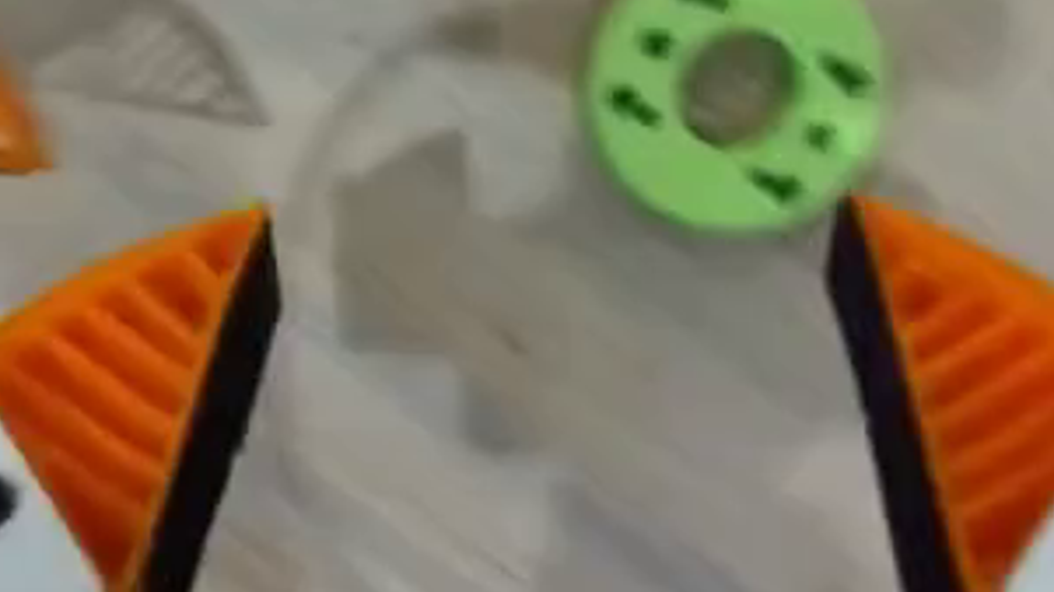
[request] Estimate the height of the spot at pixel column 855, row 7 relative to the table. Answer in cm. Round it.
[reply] ~2 centimetres.
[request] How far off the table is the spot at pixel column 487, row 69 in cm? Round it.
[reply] ~0 centimetres.
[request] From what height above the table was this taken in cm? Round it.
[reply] ~40 centimetres.
